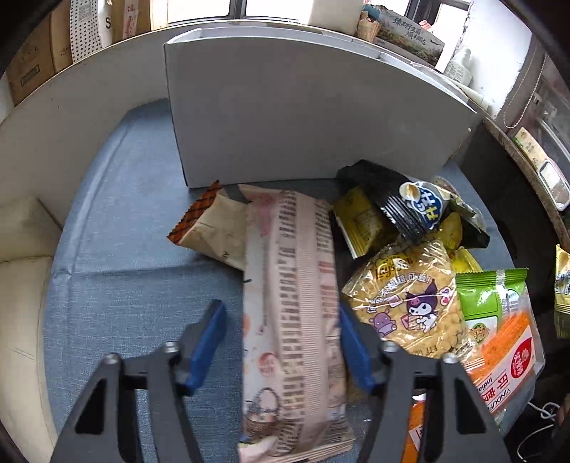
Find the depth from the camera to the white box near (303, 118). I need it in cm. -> 13.4 cm
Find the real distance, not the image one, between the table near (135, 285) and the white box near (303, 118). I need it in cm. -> 16.3 cm
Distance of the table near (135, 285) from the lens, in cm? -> 12.4 cm
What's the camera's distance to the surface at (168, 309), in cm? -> 12.1 cm
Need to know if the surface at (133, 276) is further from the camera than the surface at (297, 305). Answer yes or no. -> yes
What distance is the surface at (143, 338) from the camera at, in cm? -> 10.8 cm
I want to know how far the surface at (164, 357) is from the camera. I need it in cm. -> 6.6 cm
